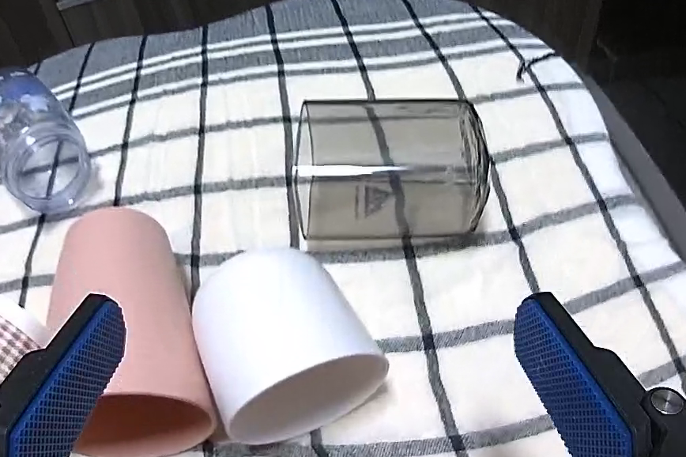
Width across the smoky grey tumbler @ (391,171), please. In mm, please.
roughly 92mm

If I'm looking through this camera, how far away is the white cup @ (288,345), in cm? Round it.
Its depth is about 15cm.

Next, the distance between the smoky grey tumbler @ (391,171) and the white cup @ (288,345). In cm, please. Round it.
Looks like 10cm.

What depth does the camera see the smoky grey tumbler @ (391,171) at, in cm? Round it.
Roughly 23cm.

